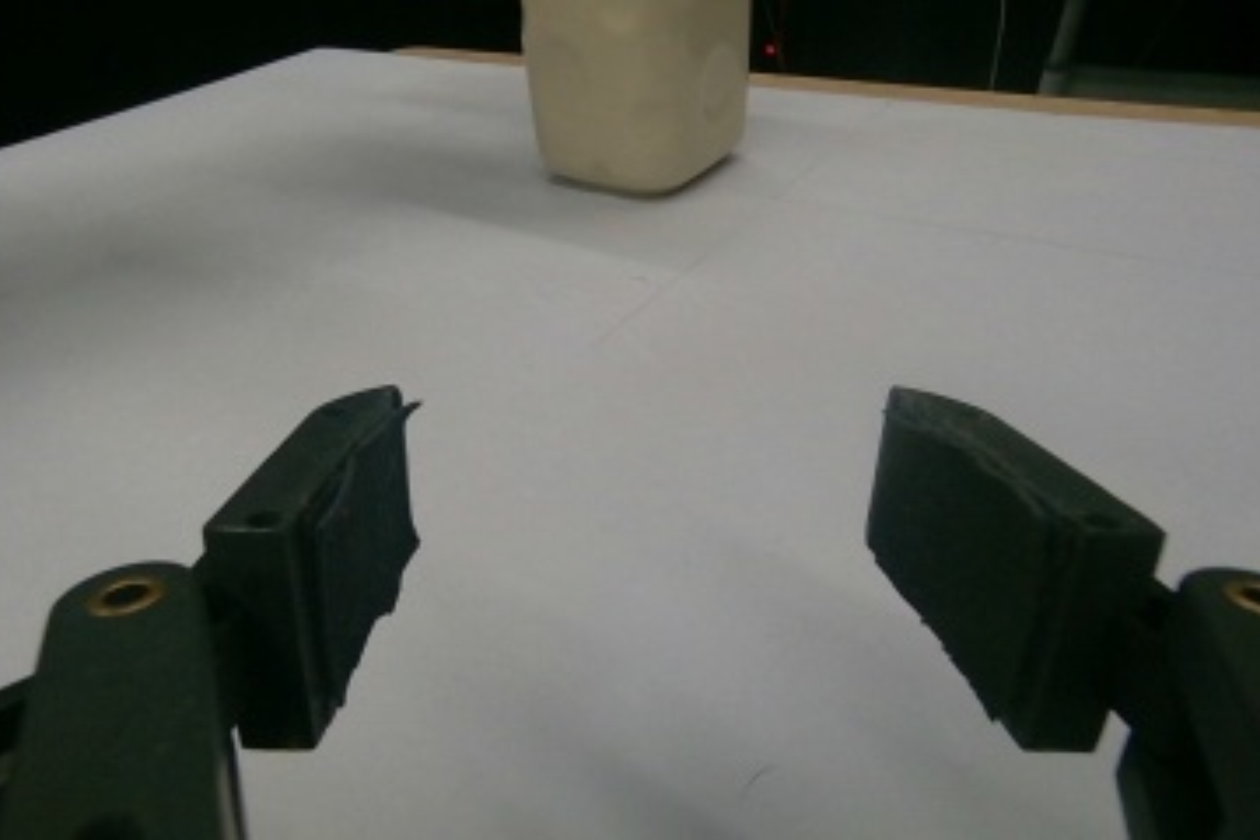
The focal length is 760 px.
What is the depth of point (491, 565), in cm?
17.7
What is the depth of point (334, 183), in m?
0.39
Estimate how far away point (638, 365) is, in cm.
23.6
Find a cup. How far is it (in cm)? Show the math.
Location: (638, 96)
Opposite edges: (533, 98), (743, 98)
Size in the image = 743 - 533 = 210 px
Physical size ≈ 9.2 cm
Depth = focal length × physical size / size in the image = 760 × 9.2 / 210 = 33.3 cm
